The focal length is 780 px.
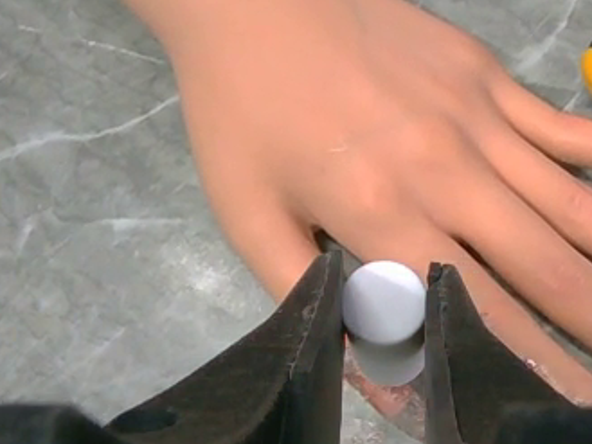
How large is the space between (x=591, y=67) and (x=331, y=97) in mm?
71

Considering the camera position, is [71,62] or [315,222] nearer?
[315,222]

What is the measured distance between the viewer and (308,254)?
0.20 meters

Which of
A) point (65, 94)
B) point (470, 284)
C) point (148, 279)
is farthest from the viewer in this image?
point (65, 94)

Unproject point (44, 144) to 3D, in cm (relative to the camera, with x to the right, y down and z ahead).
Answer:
(-7.5, -2.4, 25.1)

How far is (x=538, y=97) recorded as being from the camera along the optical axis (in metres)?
0.20

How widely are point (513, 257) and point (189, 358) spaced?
9.3 centimetres

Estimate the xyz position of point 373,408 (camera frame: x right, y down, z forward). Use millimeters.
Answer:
(21, 49, 208)

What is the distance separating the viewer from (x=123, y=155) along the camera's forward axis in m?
0.24

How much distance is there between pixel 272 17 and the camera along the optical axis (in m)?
0.21

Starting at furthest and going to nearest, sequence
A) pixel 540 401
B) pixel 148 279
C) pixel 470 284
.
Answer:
pixel 148 279 > pixel 470 284 > pixel 540 401

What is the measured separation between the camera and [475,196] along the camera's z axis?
0.19 meters

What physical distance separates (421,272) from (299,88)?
5.6cm

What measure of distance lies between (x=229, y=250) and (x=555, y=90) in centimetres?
10.6

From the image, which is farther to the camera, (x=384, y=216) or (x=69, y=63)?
(x=69, y=63)

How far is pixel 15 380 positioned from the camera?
23.2 cm

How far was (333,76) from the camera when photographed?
0.652ft

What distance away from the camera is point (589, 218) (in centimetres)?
19.0

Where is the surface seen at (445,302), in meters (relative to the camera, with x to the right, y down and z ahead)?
(0.023, 0.012, 0.116)

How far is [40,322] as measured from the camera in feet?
0.77

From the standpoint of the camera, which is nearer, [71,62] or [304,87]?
[304,87]

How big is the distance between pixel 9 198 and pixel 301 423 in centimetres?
18.8
